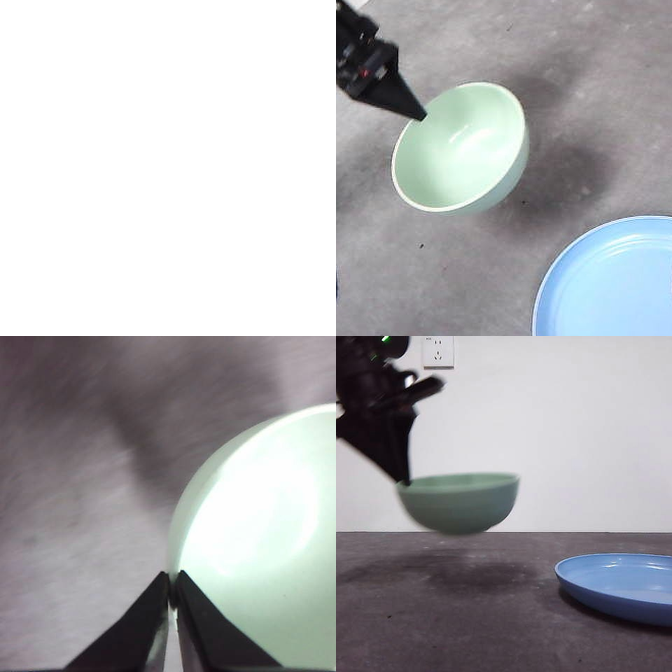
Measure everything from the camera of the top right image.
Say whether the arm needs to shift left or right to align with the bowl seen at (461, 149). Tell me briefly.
The lateral correction needed for the bowl seen at (461, 149) is to the left.
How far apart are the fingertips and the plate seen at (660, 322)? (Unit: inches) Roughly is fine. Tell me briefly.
The plate seen at (660, 322) sits 12 inches from the gripper's fingertips.
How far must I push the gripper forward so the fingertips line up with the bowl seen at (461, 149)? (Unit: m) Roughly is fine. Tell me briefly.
The approach depth from the fingertips to the bowl seen at (461, 149) is about 0.36 meters.
